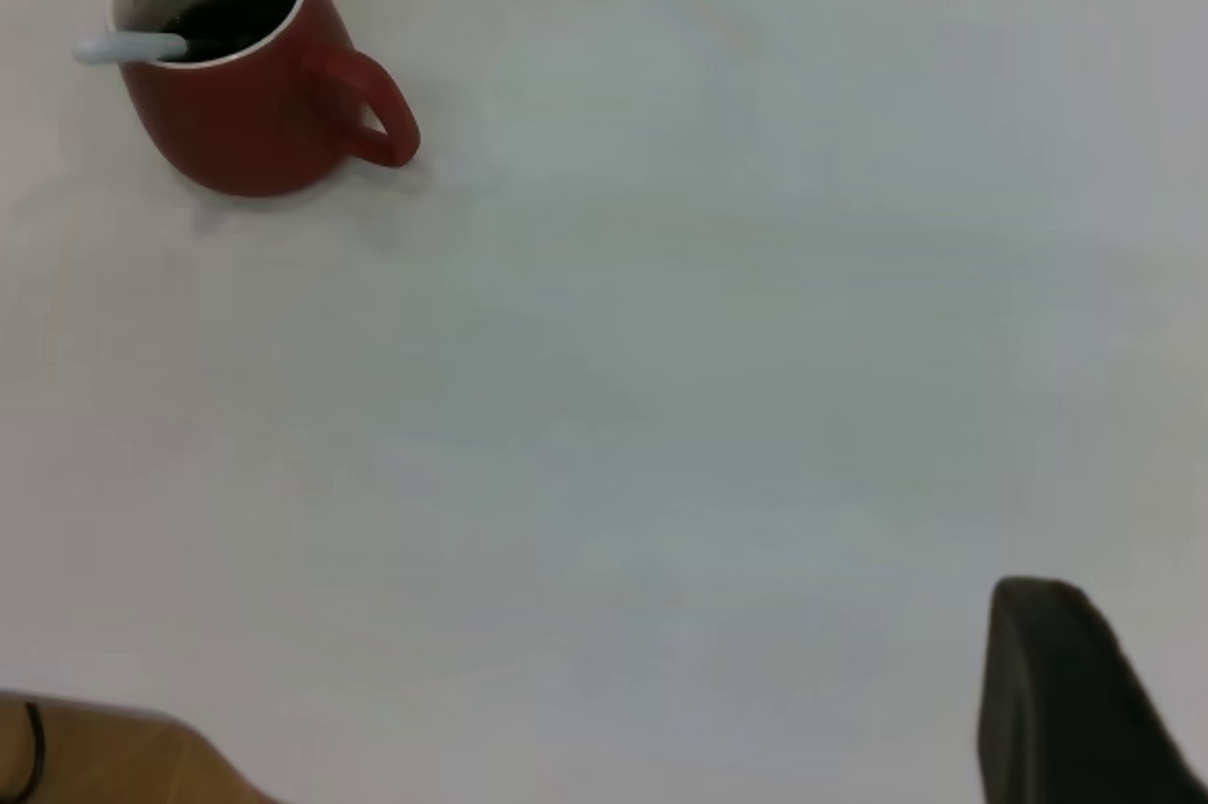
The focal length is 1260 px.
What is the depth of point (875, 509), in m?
0.505
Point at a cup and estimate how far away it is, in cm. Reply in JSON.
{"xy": [253, 121], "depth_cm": 52.2}
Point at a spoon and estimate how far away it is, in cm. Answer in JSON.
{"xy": [126, 48], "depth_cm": 49.1}
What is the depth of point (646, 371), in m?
0.533
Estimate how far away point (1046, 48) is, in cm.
62.1
